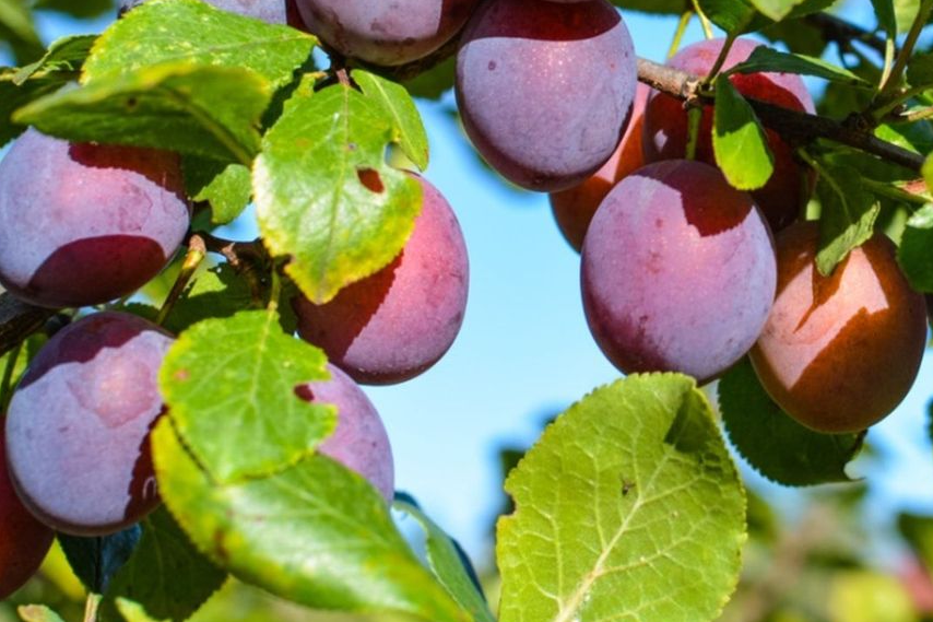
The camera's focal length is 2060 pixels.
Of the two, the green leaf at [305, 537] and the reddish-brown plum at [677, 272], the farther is the reddish-brown plum.
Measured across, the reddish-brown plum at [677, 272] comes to 0.041 m.
